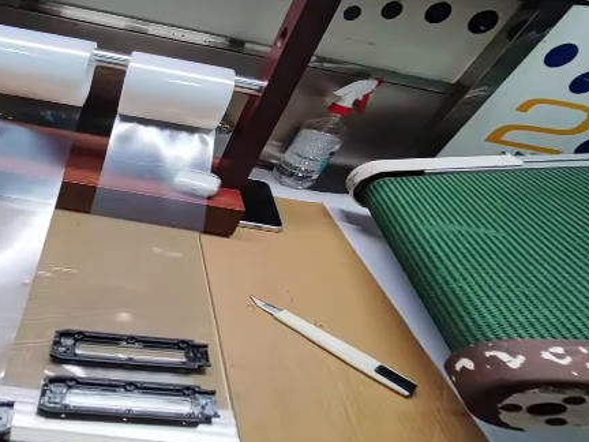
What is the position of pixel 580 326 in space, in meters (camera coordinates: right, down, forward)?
(0.194, 0.097, 0.397)

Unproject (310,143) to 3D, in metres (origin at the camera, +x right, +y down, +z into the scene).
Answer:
(0.025, -0.162, 0.703)

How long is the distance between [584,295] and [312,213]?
1.060 ft

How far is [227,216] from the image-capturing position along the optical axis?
20.02 inches

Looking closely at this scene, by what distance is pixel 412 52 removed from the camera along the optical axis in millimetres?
677

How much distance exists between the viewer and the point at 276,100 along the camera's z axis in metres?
0.451

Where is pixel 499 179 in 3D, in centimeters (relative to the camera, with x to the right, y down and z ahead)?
(23.6, -7.1, 61.4)

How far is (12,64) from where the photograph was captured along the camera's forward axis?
33.9 centimetres

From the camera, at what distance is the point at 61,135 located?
1.363 ft

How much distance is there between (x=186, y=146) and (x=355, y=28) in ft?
1.227

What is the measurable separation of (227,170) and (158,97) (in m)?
0.155

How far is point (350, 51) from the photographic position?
2.151ft

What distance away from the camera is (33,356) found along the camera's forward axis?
0.286 meters

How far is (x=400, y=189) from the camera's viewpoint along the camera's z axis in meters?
0.591

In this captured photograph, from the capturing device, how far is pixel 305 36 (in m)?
0.404

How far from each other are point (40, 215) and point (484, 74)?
0.668 m
